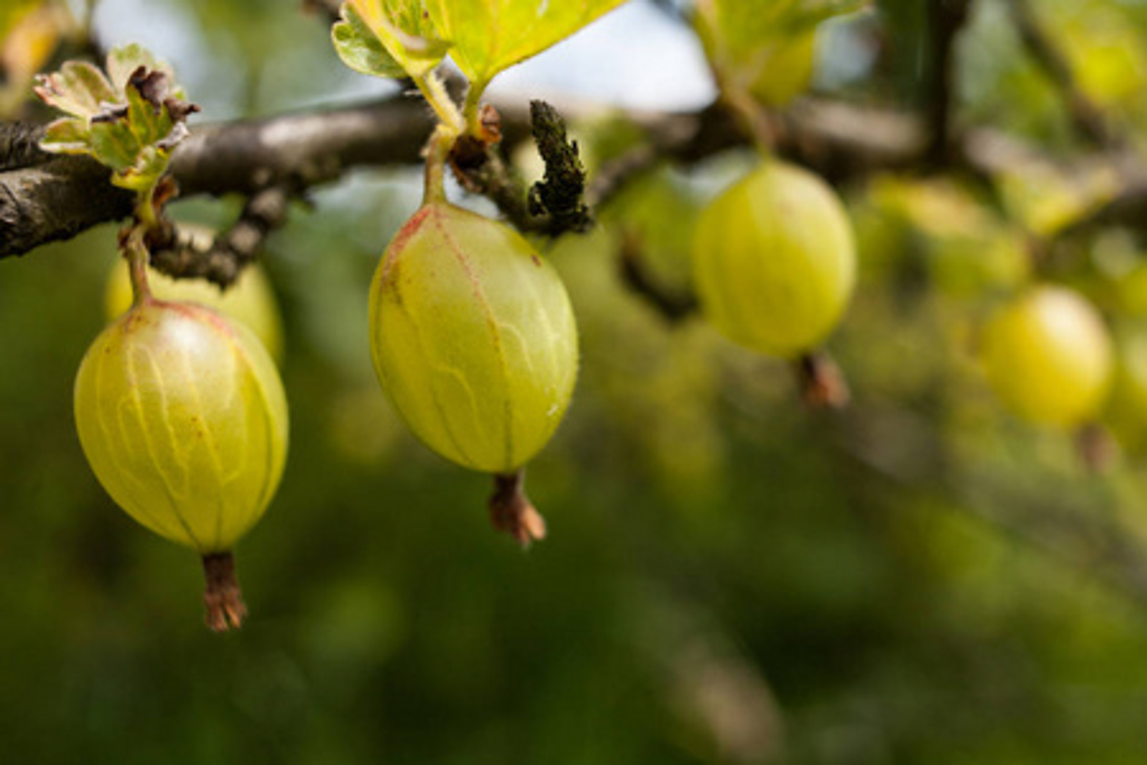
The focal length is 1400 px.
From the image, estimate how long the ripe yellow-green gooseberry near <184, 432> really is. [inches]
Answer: 1.1 inches.
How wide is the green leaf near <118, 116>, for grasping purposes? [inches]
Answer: 0.5 inches.
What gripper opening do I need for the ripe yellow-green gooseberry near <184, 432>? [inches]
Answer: 0.7 inches.
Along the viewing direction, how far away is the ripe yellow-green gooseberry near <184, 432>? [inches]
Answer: 4.6 inches.
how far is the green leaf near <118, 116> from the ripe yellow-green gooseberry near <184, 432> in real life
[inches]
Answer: 1.0 inches.
